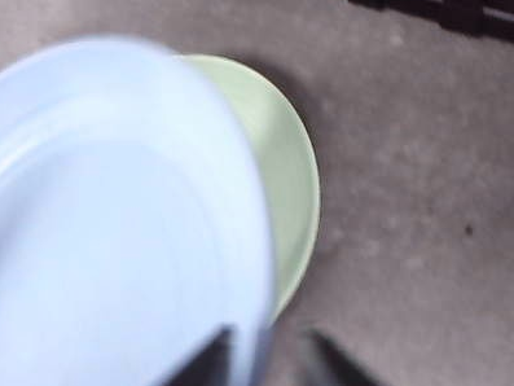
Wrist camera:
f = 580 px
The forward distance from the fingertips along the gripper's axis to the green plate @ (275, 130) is 247 mm.
